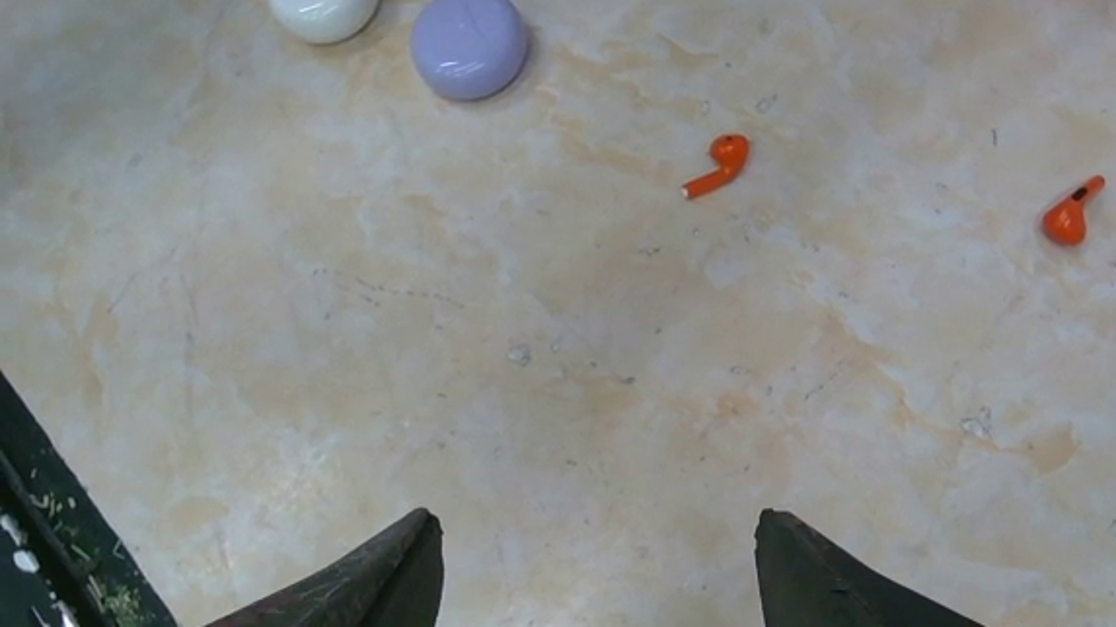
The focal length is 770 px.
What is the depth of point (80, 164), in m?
0.345
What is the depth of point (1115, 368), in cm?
27.3
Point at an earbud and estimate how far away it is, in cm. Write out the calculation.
Location: (729, 150)
Edge pixels: (701, 195), (741, 135)
Size in the image = sqrt((741 - 701)^2 + (195 - 135)^2) = 72 px
Real size ≈ 2.8 cm
Distance from the camera = focal length * real size / size in the image = 770 * 2.8 / 72 = 29.9 cm
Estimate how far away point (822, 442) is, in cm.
27.8
